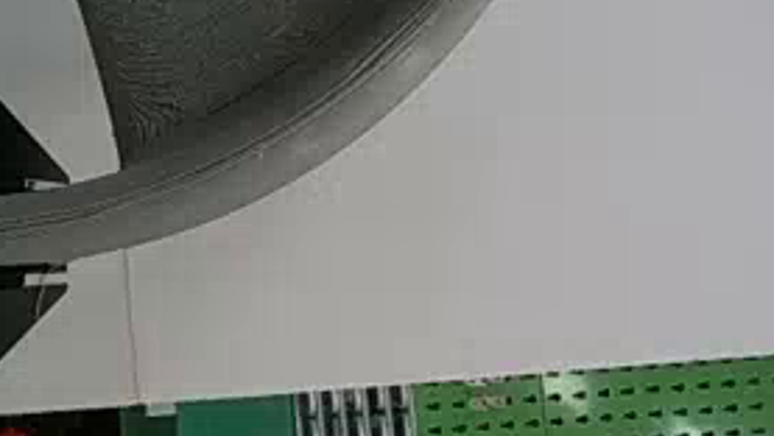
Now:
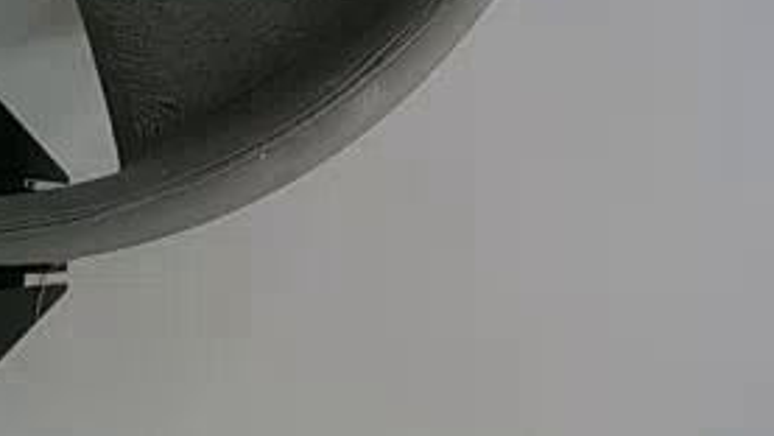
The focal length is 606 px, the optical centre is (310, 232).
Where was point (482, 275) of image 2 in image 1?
[712, 142]
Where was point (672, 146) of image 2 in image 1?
out of view
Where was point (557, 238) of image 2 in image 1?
[771, 107]
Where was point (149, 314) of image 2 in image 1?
[452, 202]
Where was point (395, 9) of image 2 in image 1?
on the gripper
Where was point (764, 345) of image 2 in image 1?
out of view
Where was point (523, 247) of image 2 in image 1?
[743, 117]
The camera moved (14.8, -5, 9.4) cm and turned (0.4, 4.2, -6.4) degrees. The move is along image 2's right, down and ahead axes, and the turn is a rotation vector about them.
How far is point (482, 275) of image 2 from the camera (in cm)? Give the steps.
In image 1: (712, 142)
Lens distortion: small
Corrected for the turn = (712, 142) rotated by (-0.4, -4.2, 6.4) degrees = (658, 191)
Disparity in x = 658 - 482 = 176 px
Pixels from centre = 658 - 310 = 348 px
Depth = (focal length * move right - pixels from centre * move ahead) / disparity = (606 * 14.8 - 348 * 9.4) / 176 = (8968.8 - 3271.2) / 176 = 5697.6 / 176 = 32.4 cm
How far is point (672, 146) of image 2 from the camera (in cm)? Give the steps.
In image 1: out of view, so can't triangulate
Estimated depth ≈ 32.2 cm
